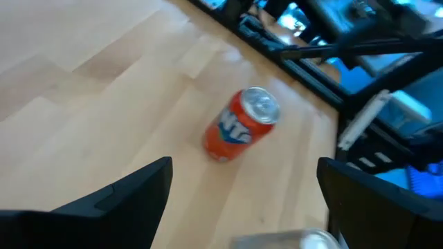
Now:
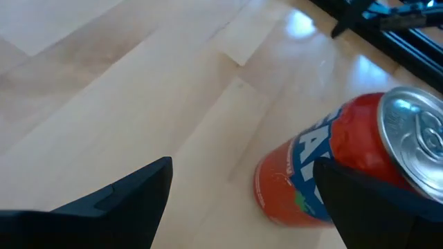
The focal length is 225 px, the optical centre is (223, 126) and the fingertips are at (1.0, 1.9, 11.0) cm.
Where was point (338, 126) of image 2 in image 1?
[232, 107]
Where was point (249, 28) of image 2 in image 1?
[199, 55]
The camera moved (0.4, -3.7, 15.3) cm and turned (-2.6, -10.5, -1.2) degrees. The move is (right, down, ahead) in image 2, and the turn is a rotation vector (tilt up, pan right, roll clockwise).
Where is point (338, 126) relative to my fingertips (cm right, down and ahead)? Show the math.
In image 1: (232, 107)
Lens distortion: small
Without the rotation = (232, 107) rotated by (2.6, 10.5, 1.2) degrees = (275, 97)
Disparity in x = 275 − 338 = -63 px
Pixels from centre = 275 − 223 = 52 px
Depth = (focal length × move right − pixels from centre × move ahead) ÷ disparity = (225 × 0.4 − 52 × 15.3) ÷ (-63) = (90 − 795.6) ÷ (-63) = -705.6 ÷ (-63) = 11.2 cm
Right of the camera = (x − centre x) × depth ÷ focal length = (338 − 223) × 11.2 ÷ 225 = 5.7 cm
Down from the camera = (y − centre y) × depth ÷ focal length = (126 − 126) × 11.2 ÷ 225 = 0.0 cm
From the fingertips = (right, down, depth) − fingertips = (5.7, 0.0, 11.2) − (1.0, 1.9, 11.0) = (4.7, -1.9, 0.2) cm
Would closing now pinch that exact spot? maybe
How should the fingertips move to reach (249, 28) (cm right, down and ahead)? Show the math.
In image 1: (199, 55)
Lens distortion: small
Without the rotation = (199, 55) rotated by (2.6, 10.5, 1.2) degrees = (242, 44)
Disparity in y = 44 − 28 = 16 px
Pixels from centre = 44 − 126 = -82 px
Depth = (focal length × move down − pixels from centre × move ahead) ÷ disparity = (225 × (-3.7) − (-82) × 15.3) ÷ 16 = (-832.5 − (-1254.6)) ÷ 16 = 422.1 ÷ 16 = 26.4 cm
Right of the camera ≈ 3.0 cm
Down from the camera ≈ -11.7 cm
From the fingertips = (right, down, depth) − fingertips = (3.0, -11.7, 26.4) − (1.0, 1.9, 11.0) = (2.0, -13.6, 15.4) cm
Would closing now pinch that exact spot? no
